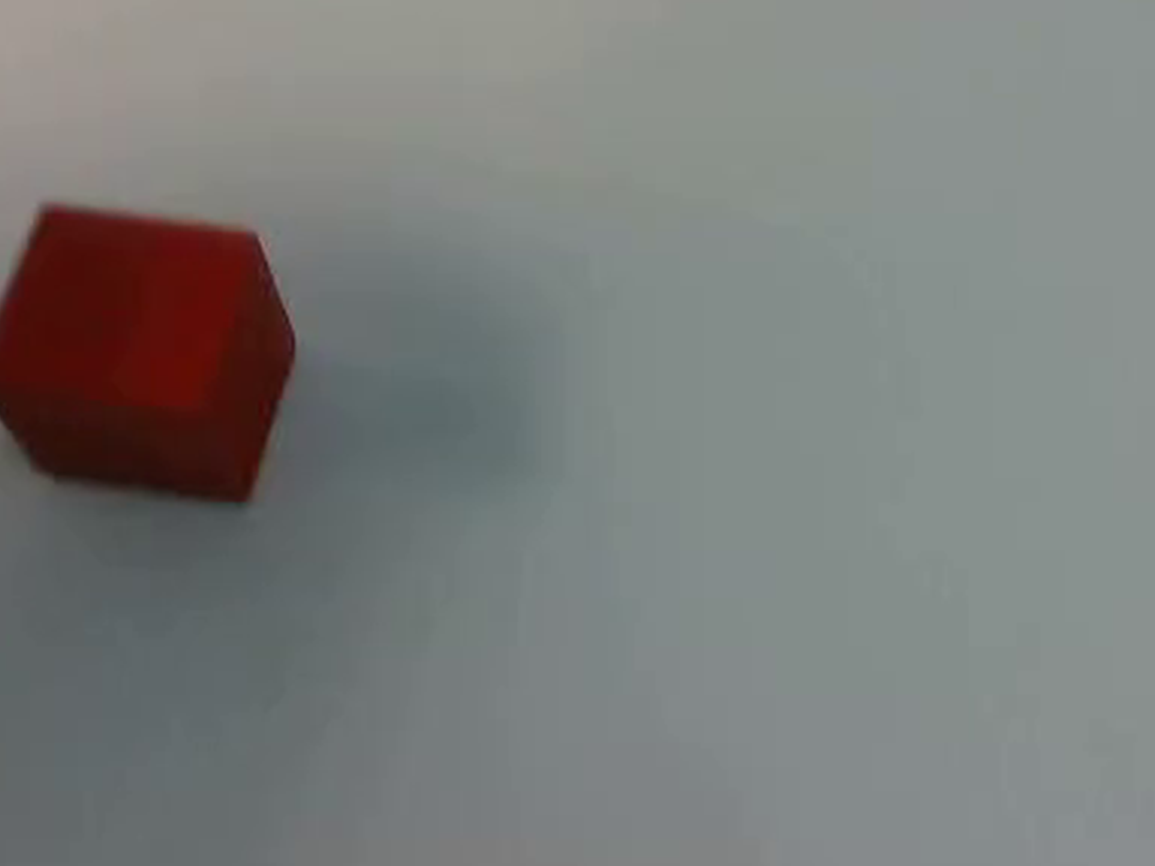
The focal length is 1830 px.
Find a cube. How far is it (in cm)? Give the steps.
Pixel: (136, 350)
Edge pixels: (117, 484), (154, 219)
Apparent size = √((154 − 117)² + (484 − 219)²) = 268 px
Physical size ≈ 6.2 cm
Depth = focal length × physical size / apparent size = 1830 × 6.2 / 268 = 42.3 cm
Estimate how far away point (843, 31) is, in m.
0.499
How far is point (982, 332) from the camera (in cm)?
45.4
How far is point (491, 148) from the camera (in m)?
0.482
